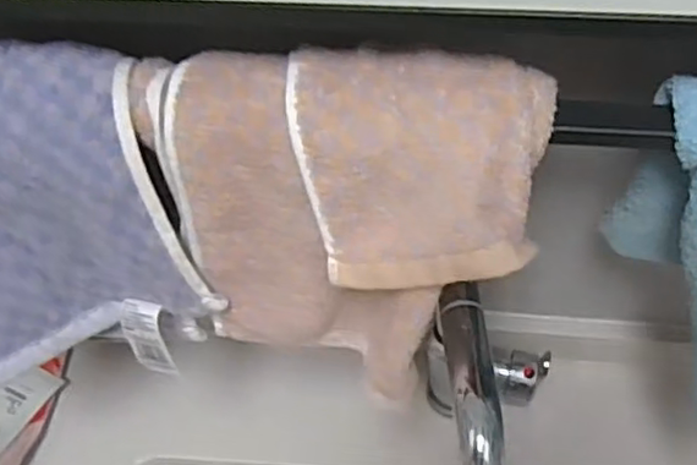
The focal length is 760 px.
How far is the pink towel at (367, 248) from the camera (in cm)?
38.0
